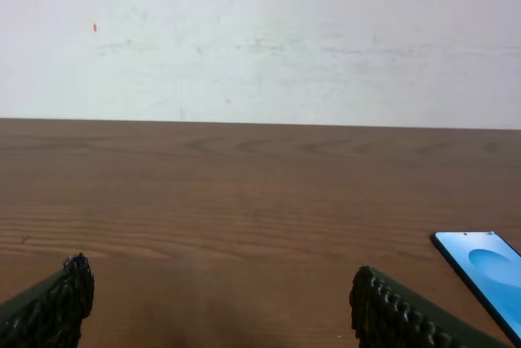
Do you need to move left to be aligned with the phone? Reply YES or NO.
NO
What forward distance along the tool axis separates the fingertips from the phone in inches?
6.5 inches
